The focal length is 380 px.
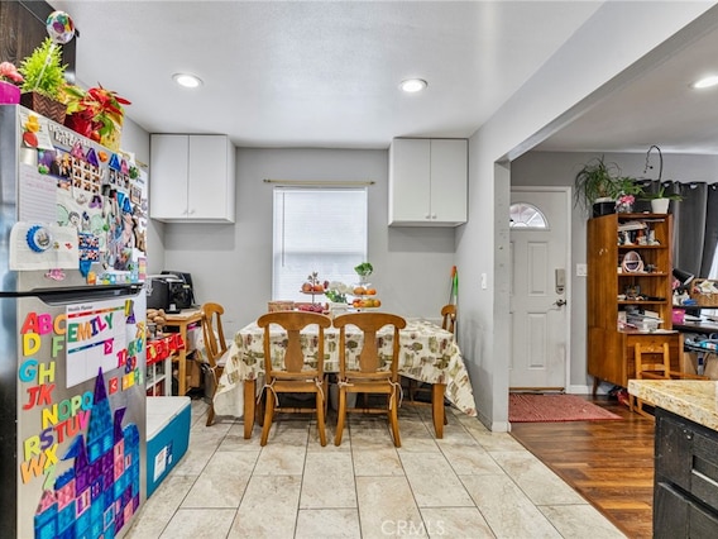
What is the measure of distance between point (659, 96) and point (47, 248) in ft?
12.6

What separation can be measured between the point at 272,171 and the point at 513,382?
3381mm

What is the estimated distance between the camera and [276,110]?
9.95 feet

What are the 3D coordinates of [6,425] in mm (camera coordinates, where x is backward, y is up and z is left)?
(-1081, -467, 1054)

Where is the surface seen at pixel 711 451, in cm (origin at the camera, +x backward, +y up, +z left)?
(-91, -42, -81)

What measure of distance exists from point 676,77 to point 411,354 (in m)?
2.61

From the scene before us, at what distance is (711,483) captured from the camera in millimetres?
914

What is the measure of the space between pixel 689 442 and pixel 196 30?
2.61 m

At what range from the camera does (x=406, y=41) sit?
211 cm

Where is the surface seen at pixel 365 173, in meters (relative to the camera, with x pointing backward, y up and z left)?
(-4.03, 1.02, -0.07)

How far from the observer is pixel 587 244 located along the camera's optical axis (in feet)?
13.2

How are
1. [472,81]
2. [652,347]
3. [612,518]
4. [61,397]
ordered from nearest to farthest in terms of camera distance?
[61,397]
[612,518]
[472,81]
[652,347]

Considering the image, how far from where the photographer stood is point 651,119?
330cm

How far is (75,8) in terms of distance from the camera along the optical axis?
177cm

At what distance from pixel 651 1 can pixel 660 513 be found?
186cm

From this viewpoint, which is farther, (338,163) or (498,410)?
(338,163)

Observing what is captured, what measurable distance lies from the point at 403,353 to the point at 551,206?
2.42 metres

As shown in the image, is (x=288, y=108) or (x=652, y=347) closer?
(x=288, y=108)

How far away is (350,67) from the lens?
7.79 feet

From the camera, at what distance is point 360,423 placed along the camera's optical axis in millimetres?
3049

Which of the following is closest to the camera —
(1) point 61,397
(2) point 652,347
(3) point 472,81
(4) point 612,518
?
(1) point 61,397

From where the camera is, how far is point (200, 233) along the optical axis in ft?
12.8

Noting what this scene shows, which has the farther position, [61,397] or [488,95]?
[488,95]
